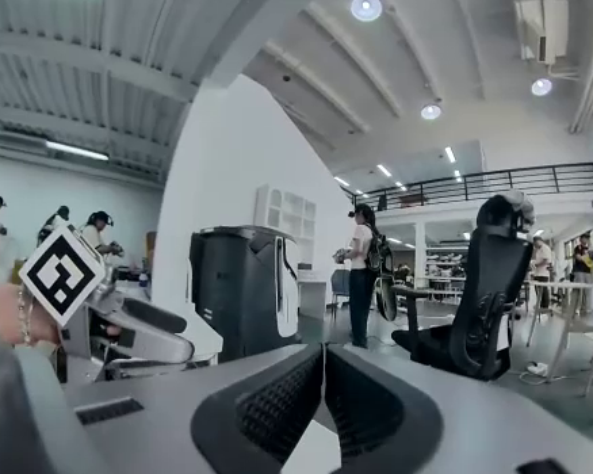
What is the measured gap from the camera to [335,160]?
7.41 meters

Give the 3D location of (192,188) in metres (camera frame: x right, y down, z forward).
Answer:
(-0.817, -0.373, 1.517)

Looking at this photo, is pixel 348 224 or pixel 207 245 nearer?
pixel 207 245

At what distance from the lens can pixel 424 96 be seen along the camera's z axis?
15.531 feet

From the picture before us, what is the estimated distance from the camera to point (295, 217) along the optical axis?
3120 mm

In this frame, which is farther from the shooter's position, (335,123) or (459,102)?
(335,123)

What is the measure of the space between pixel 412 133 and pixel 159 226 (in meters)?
7.05

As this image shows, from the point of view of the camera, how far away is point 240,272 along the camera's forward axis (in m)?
1.32

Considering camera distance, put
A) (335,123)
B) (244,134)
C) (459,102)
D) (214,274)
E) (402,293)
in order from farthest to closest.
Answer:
(335,123) → (459,102) → (244,134) → (214,274) → (402,293)

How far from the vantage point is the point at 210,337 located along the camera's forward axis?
0.76m

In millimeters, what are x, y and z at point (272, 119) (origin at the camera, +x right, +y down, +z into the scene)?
(-423, -1903, 3069)

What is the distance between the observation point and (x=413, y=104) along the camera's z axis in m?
5.20

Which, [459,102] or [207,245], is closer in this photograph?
[207,245]

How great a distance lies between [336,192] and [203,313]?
11.259 ft

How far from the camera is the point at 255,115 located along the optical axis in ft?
9.34

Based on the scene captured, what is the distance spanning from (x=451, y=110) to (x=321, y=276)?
6397 mm

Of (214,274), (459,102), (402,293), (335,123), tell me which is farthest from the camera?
(335,123)

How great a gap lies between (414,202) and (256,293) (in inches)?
245.91

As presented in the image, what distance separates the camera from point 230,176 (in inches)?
102.23

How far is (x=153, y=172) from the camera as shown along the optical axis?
370.1cm

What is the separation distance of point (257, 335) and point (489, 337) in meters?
1.35

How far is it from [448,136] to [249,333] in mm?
6977

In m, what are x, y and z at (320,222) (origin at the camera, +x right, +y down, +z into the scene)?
(0.430, -0.261, 3.692)
